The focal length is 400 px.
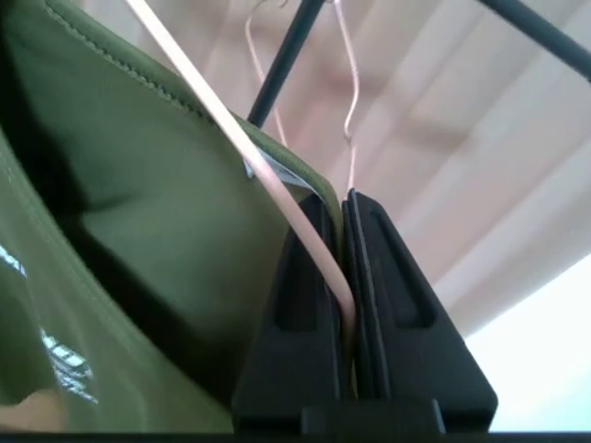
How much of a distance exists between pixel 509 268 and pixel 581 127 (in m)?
0.348

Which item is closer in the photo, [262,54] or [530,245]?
[262,54]

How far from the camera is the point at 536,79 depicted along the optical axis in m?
0.665

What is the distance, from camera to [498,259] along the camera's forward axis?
0.897m

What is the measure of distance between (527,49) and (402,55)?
204mm

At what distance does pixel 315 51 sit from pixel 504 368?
0.950m

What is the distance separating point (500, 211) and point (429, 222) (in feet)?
0.494

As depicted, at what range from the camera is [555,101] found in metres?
0.686

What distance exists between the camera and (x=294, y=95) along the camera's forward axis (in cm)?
66.1

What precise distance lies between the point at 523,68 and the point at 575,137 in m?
0.172

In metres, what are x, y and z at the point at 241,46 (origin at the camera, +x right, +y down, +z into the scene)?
(-0.080, -0.261, 0.597)

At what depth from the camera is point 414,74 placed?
64.9 centimetres

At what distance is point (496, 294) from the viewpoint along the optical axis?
953mm

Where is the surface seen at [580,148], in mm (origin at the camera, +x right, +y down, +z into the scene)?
(522, -134, 710)

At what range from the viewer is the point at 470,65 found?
0.643 meters

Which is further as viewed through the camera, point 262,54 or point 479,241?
point 479,241

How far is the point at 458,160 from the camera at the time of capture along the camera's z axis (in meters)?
0.782

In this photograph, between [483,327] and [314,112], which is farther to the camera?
[483,327]

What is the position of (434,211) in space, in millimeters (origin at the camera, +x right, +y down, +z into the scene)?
(307, -23, 879)

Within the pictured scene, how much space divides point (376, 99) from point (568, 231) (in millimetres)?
500

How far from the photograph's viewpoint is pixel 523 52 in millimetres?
630
